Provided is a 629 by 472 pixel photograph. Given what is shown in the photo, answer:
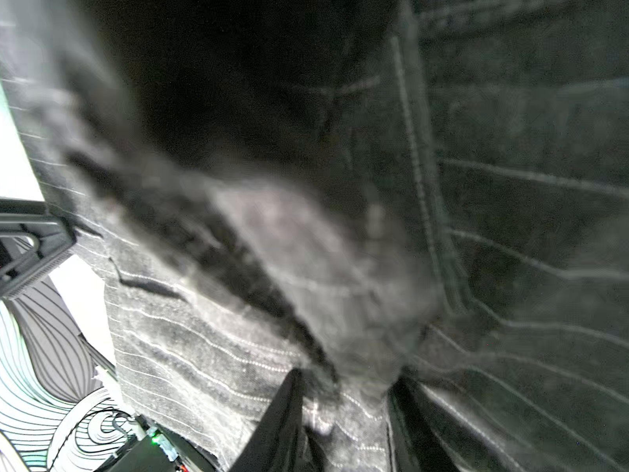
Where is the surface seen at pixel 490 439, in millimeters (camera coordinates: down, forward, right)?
(56, 74, 52)

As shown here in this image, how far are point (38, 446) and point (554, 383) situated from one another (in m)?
0.833

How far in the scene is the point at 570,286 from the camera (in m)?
0.045

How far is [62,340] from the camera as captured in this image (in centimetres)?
55.3

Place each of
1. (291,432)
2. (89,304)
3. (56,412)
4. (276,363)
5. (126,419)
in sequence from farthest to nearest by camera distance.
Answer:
(126,419) > (56,412) > (89,304) > (276,363) > (291,432)

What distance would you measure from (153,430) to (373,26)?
493 millimetres

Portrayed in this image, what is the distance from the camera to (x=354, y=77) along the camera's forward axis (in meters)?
0.049

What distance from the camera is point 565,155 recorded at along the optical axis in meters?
0.039

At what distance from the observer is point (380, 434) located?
0.313ft

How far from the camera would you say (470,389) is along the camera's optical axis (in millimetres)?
73

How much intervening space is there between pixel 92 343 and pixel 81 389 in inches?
6.67

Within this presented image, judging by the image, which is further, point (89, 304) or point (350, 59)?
point (89, 304)

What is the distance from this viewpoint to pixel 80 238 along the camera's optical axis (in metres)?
0.164

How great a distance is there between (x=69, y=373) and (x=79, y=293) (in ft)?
0.993

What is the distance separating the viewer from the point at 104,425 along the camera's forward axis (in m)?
0.633

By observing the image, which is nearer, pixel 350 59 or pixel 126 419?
pixel 350 59

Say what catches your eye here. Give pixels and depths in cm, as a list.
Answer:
- striped fabric (565, 203): 4.1 cm

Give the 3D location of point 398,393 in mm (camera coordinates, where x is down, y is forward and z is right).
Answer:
(40, 71, 23)
